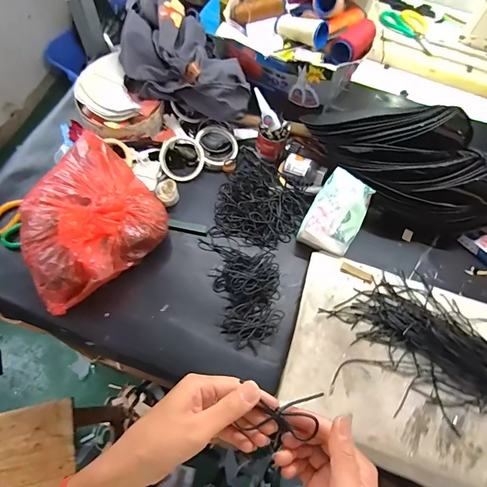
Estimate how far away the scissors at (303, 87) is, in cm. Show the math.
Edges: (298, 66), (315, 108)
Actual size across the line of sight ≈ 8.9 cm
Size in the image = sqrt((315 - 298)^2 + (108 - 66)^2) = 45 px
Focal length ≈ 350 px
Distance = focal length * actual size / size in the image = 350 * 8.9 / 45 = 69.2 cm
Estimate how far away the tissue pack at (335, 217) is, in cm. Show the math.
Edges: (353, 176), (315, 249)
Actual size across the line of sight ≈ 15.5 cm
Size in the image = sqrt((353 - 315)^2 + (249 - 176)^2) = 82 px
Distance = focal length * actual size / size in the image = 350 * 15.5 / 82 = 66.2 cm
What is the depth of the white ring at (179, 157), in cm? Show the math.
Edges: (158, 159), (205, 159)
Actual size across the line of sight ≈ 9.9 cm
Size in the image = 205 - 158 = 47 px
Distance = focal length * actual size / size in the image = 350 * 9.9 / 47 = 73.7 cm
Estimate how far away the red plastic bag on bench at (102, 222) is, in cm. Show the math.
Edges: (37, 293), (151, 191)
Actual size across the line of sight ≈ 27.2 cm
Size in the image = sqrt((151 - 37)^2 + (293 - 191)^2) = 153 px
Distance = focal length * actual size / size in the image = 350 * 27.2 / 153 = 62.2 cm
